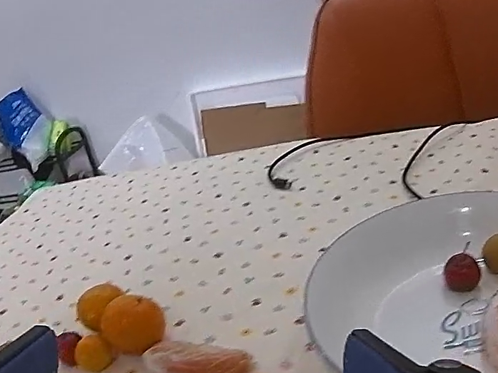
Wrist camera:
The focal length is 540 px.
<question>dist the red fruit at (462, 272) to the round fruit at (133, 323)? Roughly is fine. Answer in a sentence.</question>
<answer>It's about 21 cm.</answer>
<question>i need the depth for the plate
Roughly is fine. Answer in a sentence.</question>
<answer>The camera is 34 cm from the plate.</answer>
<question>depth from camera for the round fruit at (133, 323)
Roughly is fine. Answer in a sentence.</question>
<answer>The camera is 34 cm from the round fruit at (133, 323).</answer>
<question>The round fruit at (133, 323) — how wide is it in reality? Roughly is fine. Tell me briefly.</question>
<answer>Looks like 4 cm.</answer>
